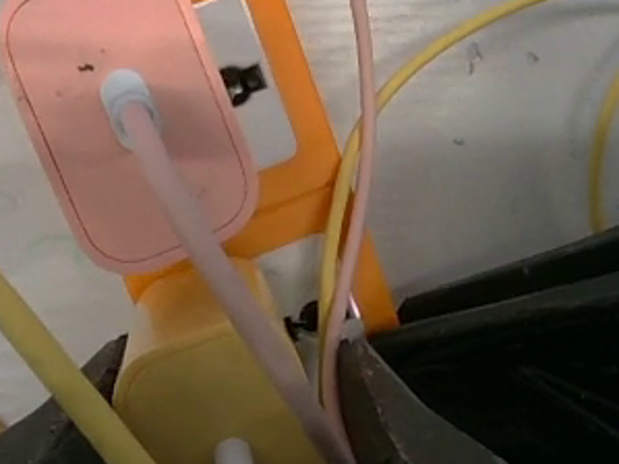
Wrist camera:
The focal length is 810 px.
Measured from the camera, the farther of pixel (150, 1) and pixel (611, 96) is pixel (611, 96).
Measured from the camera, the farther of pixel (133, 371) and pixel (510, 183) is pixel (510, 183).
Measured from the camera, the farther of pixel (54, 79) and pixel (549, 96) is pixel (549, 96).
